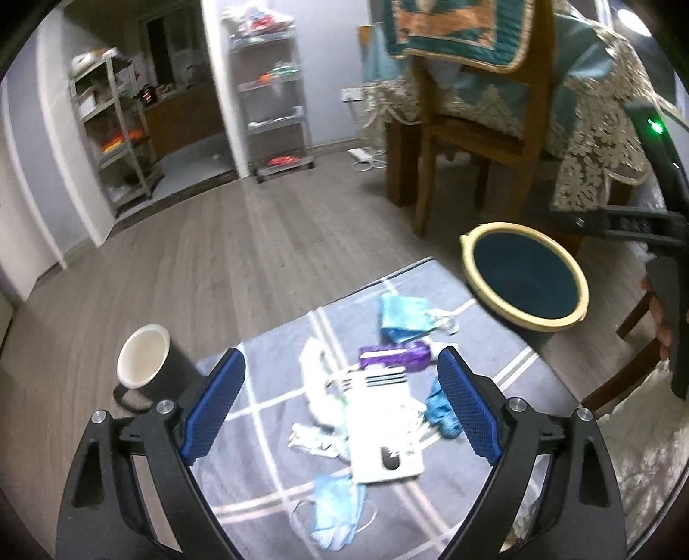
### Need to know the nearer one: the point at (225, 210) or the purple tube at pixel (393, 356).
purple tube at pixel (393, 356)

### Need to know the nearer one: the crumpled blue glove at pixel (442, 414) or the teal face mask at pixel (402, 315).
crumpled blue glove

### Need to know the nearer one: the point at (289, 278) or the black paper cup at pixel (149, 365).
black paper cup at pixel (149, 365)

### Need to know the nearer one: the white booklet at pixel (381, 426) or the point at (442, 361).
point at (442, 361)

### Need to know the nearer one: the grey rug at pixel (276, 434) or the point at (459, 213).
grey rug at pixel (276, 434)

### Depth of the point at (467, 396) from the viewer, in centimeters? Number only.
8.1

